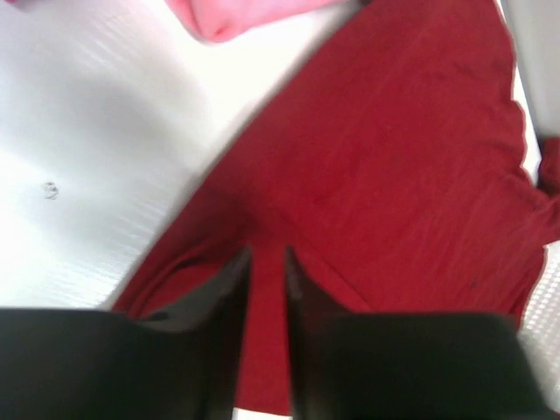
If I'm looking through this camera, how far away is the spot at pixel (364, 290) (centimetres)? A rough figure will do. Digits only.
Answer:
30
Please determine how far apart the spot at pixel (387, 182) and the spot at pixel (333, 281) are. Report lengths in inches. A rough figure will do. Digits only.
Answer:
3
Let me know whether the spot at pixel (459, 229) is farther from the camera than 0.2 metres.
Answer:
yes
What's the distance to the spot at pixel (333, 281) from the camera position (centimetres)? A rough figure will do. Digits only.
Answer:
27
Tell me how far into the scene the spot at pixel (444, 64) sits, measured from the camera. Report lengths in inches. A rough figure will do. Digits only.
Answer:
10
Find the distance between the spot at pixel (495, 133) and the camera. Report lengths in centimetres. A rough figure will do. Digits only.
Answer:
34
